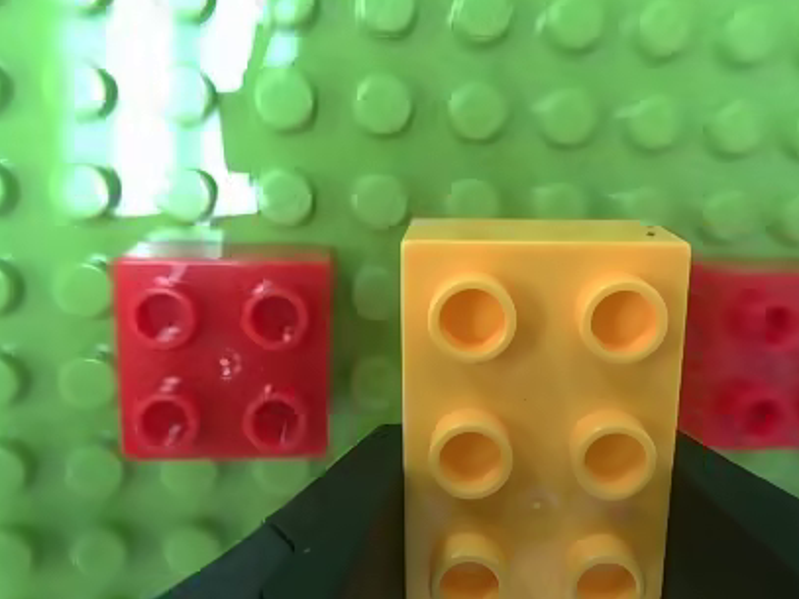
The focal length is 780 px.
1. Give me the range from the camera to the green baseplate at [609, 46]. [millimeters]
138 mm
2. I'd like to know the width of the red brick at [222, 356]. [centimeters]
3.2 cm
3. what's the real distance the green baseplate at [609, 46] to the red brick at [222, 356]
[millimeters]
86 mm
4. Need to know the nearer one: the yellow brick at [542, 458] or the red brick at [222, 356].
the yellow brick
